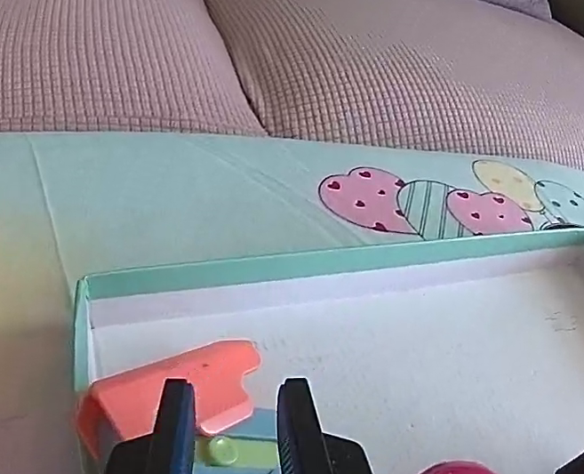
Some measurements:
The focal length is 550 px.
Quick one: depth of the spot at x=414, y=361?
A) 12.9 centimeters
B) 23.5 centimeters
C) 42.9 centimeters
B)
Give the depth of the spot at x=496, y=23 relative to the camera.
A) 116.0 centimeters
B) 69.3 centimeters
B)
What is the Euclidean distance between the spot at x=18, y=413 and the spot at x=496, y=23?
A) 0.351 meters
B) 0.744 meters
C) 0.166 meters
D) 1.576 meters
B)
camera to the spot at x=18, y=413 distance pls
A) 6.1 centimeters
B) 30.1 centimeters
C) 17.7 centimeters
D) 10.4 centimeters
C)
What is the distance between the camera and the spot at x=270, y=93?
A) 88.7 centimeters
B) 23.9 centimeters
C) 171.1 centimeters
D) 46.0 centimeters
D)
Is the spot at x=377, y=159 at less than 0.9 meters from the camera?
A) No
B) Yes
B)
